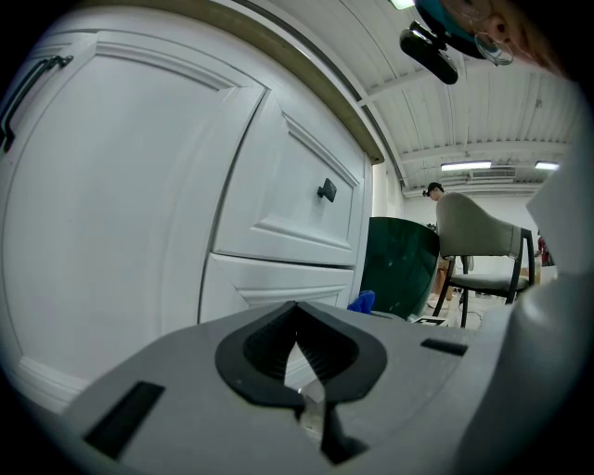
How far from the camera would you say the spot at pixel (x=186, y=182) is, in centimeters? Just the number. 9.7
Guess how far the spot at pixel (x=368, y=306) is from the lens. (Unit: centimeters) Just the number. 27.9
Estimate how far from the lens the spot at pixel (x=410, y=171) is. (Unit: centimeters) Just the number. 288.4
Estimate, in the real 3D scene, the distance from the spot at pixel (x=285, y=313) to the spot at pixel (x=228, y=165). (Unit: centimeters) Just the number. 13.8
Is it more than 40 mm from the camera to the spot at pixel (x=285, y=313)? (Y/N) Y.
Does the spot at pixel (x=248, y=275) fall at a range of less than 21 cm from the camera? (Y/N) Y.
